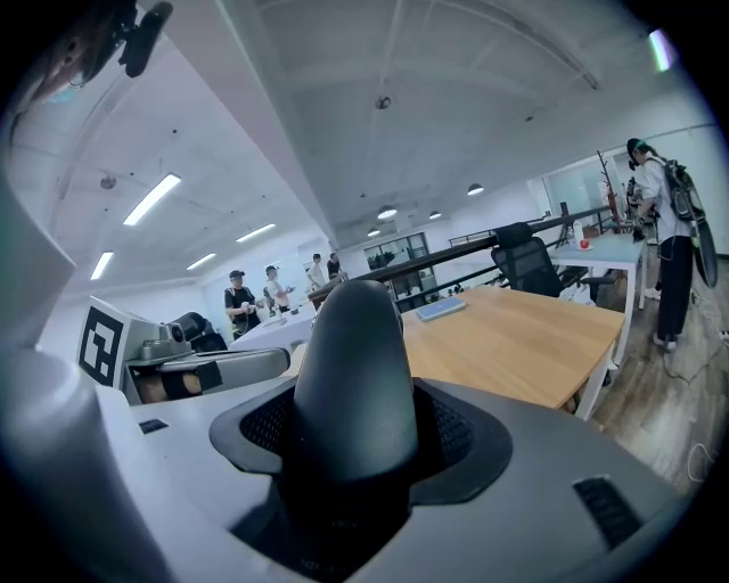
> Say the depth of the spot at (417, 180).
466.0 cm
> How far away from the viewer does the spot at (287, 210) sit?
463.8 cm
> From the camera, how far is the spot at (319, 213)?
271.6 cm
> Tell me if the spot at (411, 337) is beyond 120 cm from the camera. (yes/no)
no
